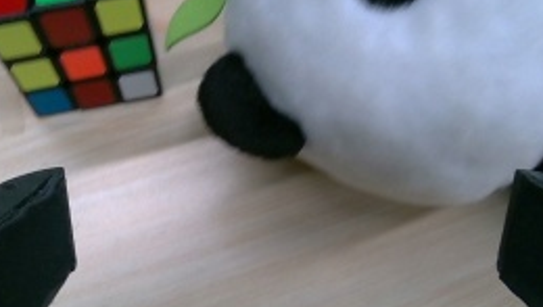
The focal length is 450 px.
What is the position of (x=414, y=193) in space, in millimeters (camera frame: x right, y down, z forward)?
(41, 11, 132)

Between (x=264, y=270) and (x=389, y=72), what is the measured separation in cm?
8.8

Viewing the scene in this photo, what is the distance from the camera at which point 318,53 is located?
0.120 metres

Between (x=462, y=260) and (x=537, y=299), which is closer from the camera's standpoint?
(x=537, y=299)

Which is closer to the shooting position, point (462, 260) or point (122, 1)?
point (122, 1)

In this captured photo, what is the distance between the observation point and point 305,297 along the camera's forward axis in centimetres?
16.2

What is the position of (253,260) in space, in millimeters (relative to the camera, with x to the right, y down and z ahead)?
(-7, 40, 168)

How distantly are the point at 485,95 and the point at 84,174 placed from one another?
0.146 m

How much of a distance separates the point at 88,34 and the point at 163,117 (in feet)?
0.161

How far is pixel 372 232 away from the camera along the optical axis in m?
0.176

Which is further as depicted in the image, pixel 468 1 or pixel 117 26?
pixel 117 26

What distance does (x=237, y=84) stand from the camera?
140 millimetres

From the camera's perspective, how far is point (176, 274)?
16.3cm

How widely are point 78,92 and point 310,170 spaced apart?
0.331 feet

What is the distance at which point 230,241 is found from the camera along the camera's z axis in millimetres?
170

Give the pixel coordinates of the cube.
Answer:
[72,11]

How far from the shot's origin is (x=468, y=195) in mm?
133

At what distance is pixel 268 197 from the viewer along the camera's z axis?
0.592ft
